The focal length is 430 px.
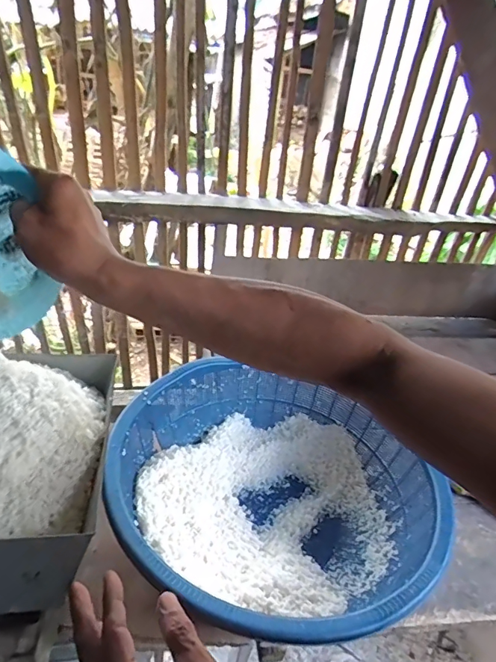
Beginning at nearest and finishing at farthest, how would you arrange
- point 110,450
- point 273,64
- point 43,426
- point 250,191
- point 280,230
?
point 43,426
point 110,450
point 273,64
point 280,230
point 250,191

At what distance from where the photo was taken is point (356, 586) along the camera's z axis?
544mm

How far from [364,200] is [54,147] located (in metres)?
0.77

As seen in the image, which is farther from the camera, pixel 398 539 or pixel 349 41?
pixel 349 41

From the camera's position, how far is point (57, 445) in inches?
15.34

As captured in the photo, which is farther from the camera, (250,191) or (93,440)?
(250,191)

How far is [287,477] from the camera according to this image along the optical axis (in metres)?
0.70

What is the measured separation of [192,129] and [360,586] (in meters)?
0.95

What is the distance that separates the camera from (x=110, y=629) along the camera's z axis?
30.4cm

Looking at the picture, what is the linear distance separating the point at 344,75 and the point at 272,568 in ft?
3.37

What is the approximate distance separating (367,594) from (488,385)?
0.36 metres

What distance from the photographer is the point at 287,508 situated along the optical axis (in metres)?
0.65

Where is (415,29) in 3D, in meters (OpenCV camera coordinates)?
(0.406, -0.730, 1.051)

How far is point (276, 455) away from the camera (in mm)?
721

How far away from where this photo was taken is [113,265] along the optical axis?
0.34m

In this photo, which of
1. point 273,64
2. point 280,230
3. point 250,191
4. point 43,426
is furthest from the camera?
point 250,191

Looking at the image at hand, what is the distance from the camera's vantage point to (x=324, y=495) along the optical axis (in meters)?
0.67

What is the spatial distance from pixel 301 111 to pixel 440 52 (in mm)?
407

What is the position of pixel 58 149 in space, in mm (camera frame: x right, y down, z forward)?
(-429, -411, 985)

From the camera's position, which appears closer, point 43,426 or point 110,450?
point 43,426

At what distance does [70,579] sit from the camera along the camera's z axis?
0.35m

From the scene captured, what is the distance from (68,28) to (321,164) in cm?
63.6

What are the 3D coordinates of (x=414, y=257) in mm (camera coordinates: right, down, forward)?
(433, -192, 1133)
